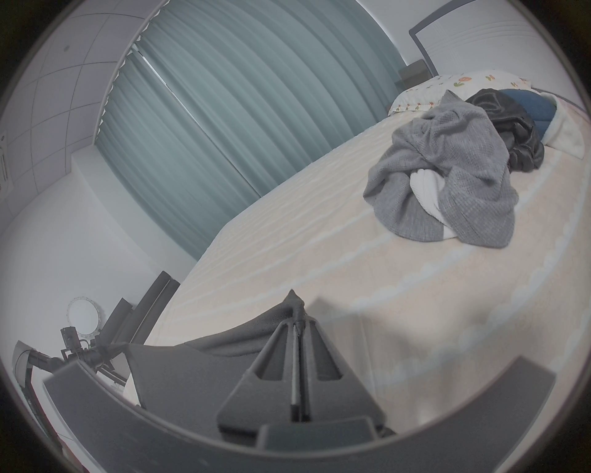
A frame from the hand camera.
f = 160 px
- farther of the point at column 205, row 120 and the point at column 192, row 170: the point at column 192, row 170
- distance from the point at column 192, row 170 to the point at column 224, row 133: 0.6 meters
- lens-to-point at column 224, row 133 distance: 1.2 meters
- the point at column 400, row 104 distance from the point at column 208, row 238: 2.4 meters
- distance from camera to the point at column 363, row 115: 1.0 meters
- the point at column 204, row 218 to the point at column 205, row 120 dist: 1.1 meters
